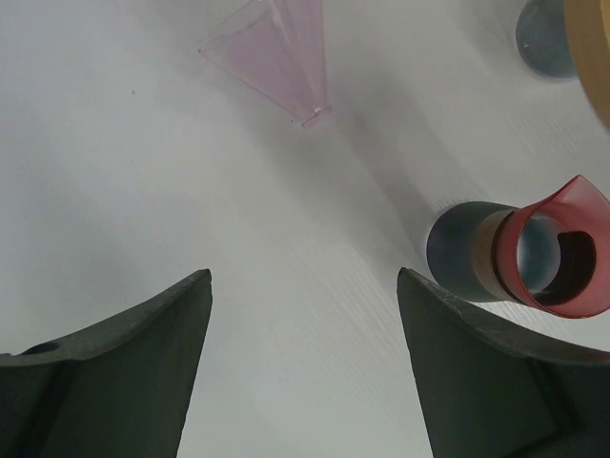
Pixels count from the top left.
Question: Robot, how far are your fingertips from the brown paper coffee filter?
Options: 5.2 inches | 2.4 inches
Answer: 5.2 inches

